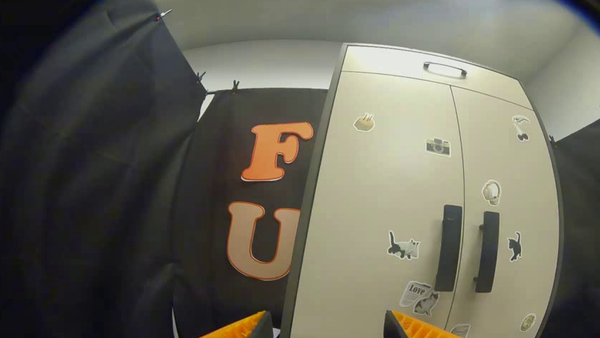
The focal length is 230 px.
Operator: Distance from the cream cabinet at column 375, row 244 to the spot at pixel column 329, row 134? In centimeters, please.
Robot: Roughly 21.7 centimeters in a straight line.
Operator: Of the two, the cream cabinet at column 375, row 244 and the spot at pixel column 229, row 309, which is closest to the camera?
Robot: Closer: the cream cabinet at column 375, row 244
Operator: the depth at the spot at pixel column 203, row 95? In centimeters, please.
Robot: Somewhere near 123.1 centimeters.
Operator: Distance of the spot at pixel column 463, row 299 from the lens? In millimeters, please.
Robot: The camera is 226 millimeters from the spot at pixel column 463, row 299.
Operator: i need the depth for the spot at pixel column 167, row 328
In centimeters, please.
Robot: Looks like 60.8 centimeters.
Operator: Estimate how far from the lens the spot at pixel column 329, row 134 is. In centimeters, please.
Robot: Looks like 38.4 centimeters.
